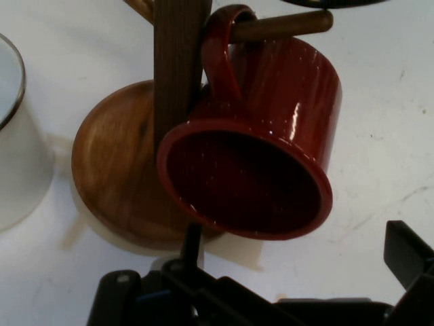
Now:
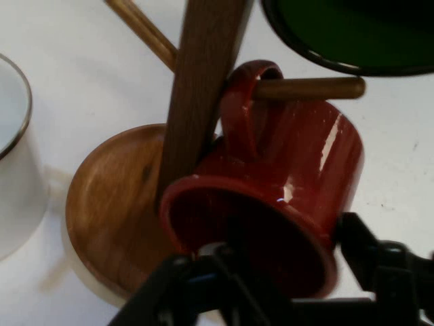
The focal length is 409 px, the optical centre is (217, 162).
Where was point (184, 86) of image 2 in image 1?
[164, 38]
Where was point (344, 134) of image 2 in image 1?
[320, 70]
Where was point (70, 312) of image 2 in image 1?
[90, 261]
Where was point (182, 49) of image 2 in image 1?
[158, 1]
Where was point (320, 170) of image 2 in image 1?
[301, 103]
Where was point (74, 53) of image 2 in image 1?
[57, 21]
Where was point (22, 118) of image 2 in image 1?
[18, 87]
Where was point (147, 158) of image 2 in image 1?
[142, 115]
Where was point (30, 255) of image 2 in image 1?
[45, 216]
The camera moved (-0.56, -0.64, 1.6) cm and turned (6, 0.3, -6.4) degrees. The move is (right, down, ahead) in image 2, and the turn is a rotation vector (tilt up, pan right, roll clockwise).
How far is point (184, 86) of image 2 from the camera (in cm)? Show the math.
In image 1: (164, 38)
Lens distortion: small
With the camera's turn undone = (164, 38) rotated by (-6, -0.3, 6.4) degrees = (175, 78)
Shift in x = 175 - 184 = -9 px, too small to triangulate
Depth ≈ 19.0 cm
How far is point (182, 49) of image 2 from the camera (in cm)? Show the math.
In image 1: (158, 1)
Lens distortion: small
With the camera's turn undone = (158, 1) rotated by (-6, -0.3, 6.4) degrees = (173, 43)
Shift in x = 173 - 182 = -9 px, too small to triangulate
Depth ≈ 17.6 cm
